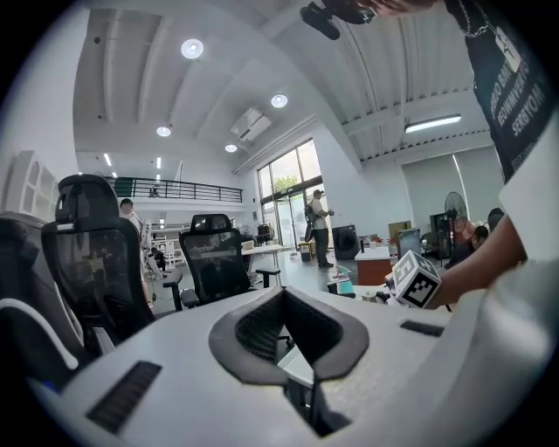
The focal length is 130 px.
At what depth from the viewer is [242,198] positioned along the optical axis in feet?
22.668

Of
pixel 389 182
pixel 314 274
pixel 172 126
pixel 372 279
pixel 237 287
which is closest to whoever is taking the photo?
pixel 237 287

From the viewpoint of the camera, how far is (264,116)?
4104mm

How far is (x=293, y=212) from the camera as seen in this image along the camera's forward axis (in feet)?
17.821

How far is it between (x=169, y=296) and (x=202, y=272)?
2182 mm

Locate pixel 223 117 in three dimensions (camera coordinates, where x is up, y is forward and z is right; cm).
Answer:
(420.9, 423.4, -229.1)

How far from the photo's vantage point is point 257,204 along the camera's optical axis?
625.9cm

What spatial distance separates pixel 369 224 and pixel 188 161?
7673 mm

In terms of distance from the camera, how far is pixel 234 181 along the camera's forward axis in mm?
6814

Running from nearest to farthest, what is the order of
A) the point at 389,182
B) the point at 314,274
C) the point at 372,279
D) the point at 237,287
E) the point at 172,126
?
the point at 237,287, the point at 372,279, the point at 314,274, the point at 389,182, the point at 172,126

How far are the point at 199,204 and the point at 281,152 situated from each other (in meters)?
4.315

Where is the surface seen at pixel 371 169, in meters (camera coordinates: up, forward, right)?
(1.543, 3.289, 2.683)

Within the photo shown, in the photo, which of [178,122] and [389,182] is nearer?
[389,182]

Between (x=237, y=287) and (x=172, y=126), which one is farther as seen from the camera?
(x=172, y=126)

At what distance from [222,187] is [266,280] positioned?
20.820 ft

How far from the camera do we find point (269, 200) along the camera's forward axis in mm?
6018

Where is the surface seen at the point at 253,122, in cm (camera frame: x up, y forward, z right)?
(376.9, 425.5, -100.5)

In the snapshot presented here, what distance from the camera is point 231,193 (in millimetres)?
6616

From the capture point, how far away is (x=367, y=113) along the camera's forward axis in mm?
1600

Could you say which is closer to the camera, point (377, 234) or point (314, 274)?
point (314, 274)

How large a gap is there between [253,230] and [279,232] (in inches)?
52.86

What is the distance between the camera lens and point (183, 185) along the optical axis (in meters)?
5.043

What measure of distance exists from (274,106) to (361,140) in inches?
124.02
